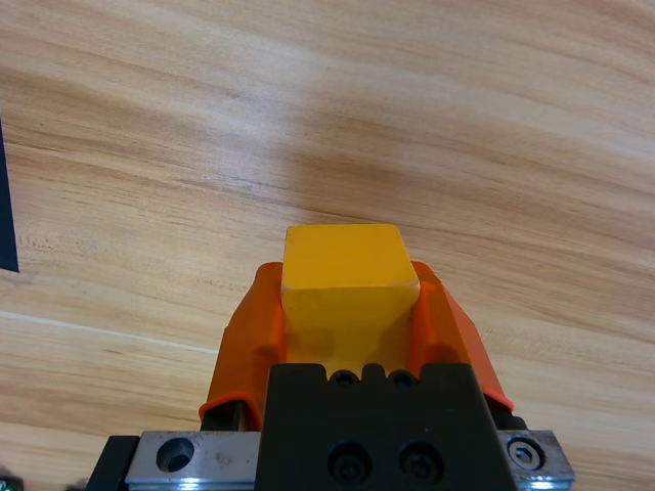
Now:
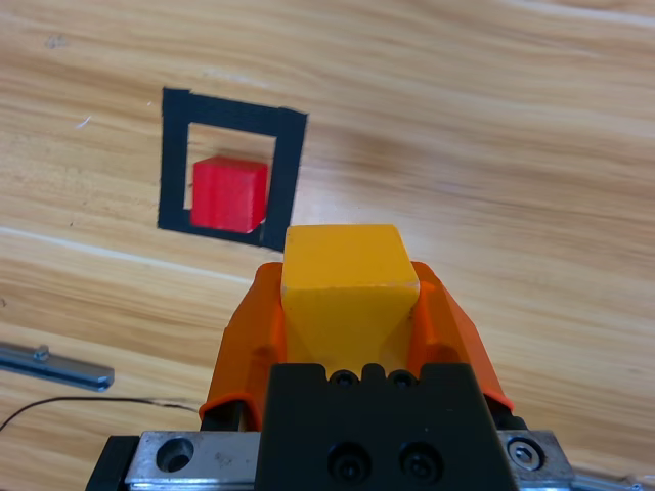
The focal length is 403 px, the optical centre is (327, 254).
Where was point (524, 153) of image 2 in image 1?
[354, 140]
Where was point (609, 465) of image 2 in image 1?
out of view
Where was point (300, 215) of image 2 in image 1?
[26, 218]
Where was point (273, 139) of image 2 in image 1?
out of view
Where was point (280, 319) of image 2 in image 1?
on the gripper
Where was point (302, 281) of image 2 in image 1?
moved
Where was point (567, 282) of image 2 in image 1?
hidden
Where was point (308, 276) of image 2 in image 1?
moved
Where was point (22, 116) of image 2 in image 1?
out of view
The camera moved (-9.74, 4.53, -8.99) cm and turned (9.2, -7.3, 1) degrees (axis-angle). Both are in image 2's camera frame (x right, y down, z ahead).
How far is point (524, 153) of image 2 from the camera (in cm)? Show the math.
Same point in image 1: (354, 140)
Lens distortion: small
Without the rotation = (354, 140) rotated by (-9.2, 7.3, -1) degrees = (403, 205)
Disparity in x = 403 - 524 = -121 px
Pixels from centre = 403 - 327 = 76 px
Depth = (focal length * move right - pixels from centre * move ahead) / disparity = (403 * (-9.74) - 76 * (-8.99)) / (-121) = (-3925.22 - (-683.24)) / (-121) = -3241.98 / (-121) = 26.8 cm
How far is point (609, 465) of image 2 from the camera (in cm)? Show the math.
Same point in image 1: out of view, so can't triangulate
Depth ~ 33.8 cm
